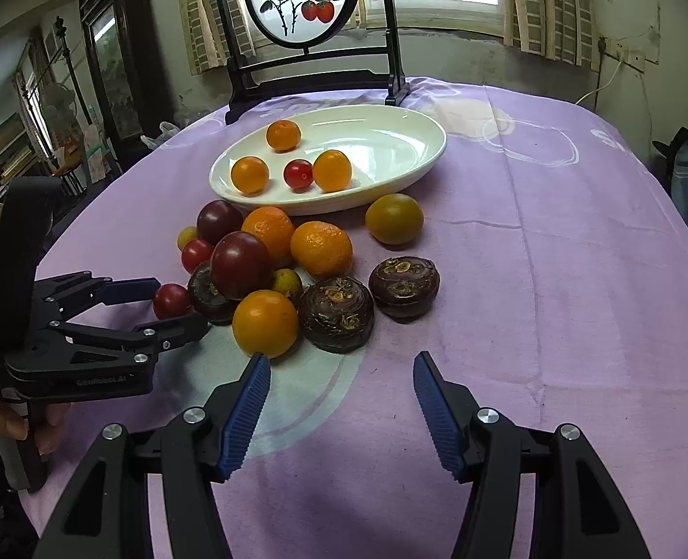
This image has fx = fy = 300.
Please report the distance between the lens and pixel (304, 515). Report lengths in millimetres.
Pixel (304, 515) sits about 106 mm away.
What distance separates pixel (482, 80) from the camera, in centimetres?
It's about 82.0 cm away.
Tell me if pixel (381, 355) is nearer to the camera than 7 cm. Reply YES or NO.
NO
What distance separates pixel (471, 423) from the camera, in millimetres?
72 mm.
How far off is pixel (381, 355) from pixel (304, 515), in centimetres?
Roughly 9.6 cm.
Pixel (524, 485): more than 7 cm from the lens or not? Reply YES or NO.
YES
